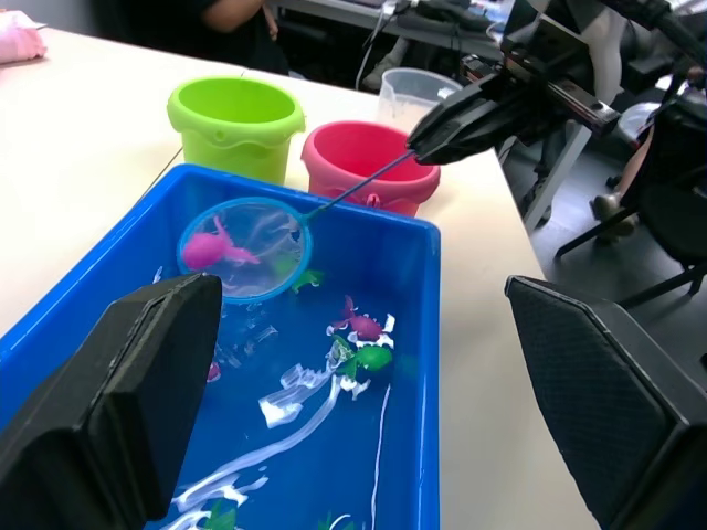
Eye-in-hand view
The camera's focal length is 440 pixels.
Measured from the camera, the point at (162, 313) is 0.07 metres away.
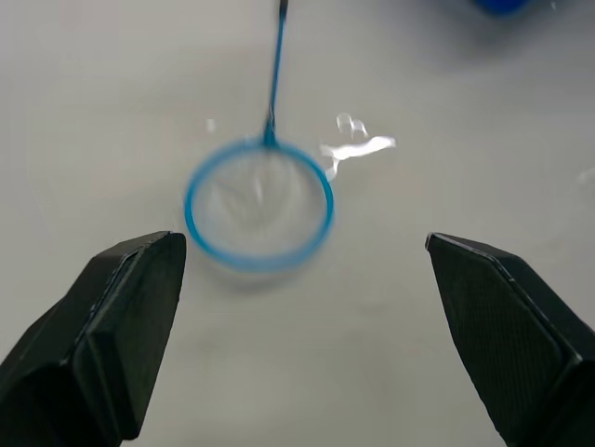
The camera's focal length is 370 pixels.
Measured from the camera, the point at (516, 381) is 0.06 metres away.
